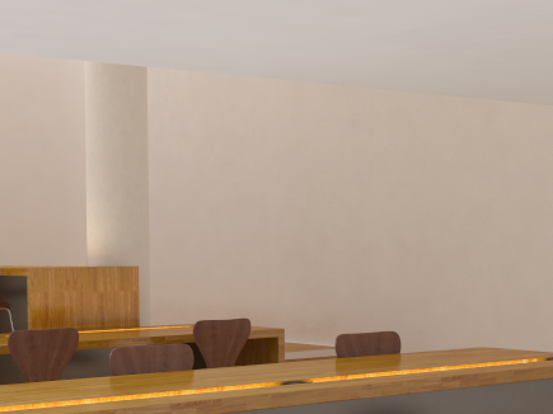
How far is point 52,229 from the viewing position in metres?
10.7

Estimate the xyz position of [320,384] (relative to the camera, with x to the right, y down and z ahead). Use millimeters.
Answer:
(151, 603, 3846)

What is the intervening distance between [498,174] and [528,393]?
2905 millimetres

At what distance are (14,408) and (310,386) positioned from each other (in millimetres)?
1022

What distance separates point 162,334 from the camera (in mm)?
6251

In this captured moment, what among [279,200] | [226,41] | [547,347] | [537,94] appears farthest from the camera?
[279,200]

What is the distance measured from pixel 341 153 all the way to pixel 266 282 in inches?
50.3

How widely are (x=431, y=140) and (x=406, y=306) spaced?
3.67 ft

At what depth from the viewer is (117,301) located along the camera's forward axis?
6.90m

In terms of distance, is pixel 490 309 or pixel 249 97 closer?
pixel 490 309

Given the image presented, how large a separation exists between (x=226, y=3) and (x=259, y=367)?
3.64 metres

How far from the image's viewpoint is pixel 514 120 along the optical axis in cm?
706

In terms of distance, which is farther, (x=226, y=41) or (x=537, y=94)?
(x=537, y=94)

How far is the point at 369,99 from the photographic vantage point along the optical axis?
802cm

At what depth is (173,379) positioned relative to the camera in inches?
157

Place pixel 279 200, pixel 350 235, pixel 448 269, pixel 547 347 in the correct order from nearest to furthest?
pixel 547 347 → pixel 448 269 → pixel 350 235 → pixel 279 200

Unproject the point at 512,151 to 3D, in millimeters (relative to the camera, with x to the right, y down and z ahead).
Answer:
(1413, -326, 7060)

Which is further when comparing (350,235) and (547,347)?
(350,235)

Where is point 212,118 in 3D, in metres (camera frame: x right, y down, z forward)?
(-0.53, -0.73, 9.43)

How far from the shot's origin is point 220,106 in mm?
9358

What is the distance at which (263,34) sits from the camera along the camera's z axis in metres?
0.98

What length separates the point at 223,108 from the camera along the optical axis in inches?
367

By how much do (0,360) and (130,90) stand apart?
214 centimetres
